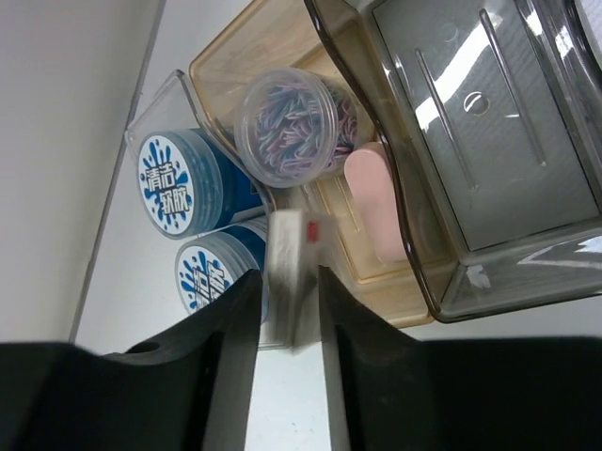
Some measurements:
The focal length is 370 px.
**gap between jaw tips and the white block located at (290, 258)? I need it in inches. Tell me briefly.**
Approximately 0.5 in.

